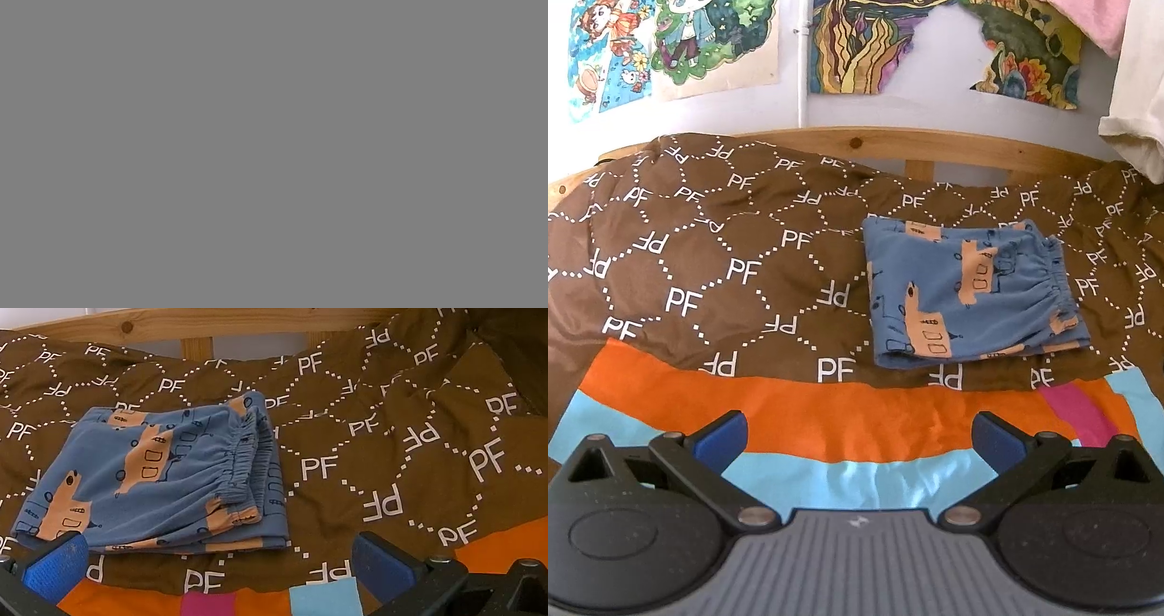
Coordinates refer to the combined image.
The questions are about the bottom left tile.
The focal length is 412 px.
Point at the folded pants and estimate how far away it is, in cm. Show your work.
Position in the image: (161, 481)
Opposite edges: (36, 484), (280, 468)
Size in pixels = sqrt((280 - 36)**2 + (484 - 468)**2) = 245 px
Actual size ~ 21.7 cm
Depth = focal length * actual size / size in pixels = 412 * 21.7 / 245 = 36.5 cm
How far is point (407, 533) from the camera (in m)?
0.28
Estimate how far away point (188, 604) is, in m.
0.28
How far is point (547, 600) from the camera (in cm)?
6.1
